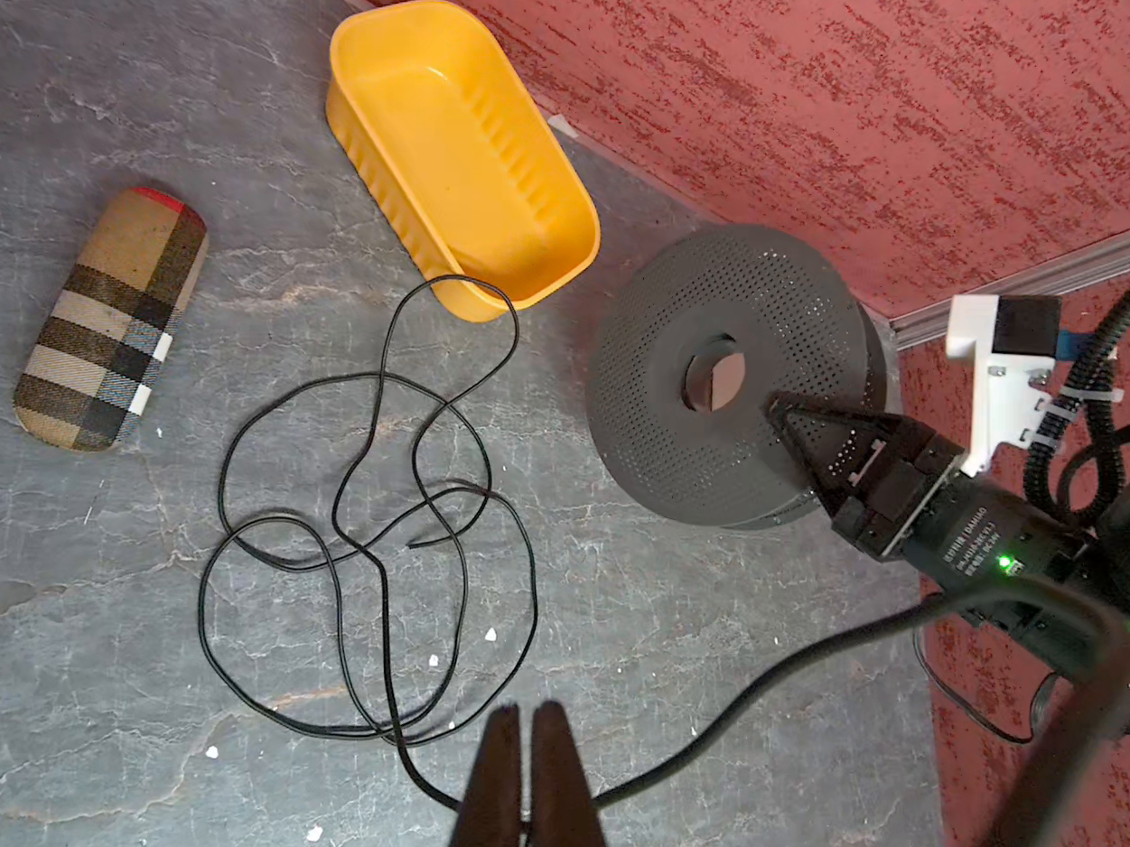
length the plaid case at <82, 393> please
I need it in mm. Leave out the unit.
156
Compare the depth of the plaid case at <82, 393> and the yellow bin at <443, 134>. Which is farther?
yellow bin
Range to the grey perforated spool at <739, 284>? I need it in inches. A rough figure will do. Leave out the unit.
17
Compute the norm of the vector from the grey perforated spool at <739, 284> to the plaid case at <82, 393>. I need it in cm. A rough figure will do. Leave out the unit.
41
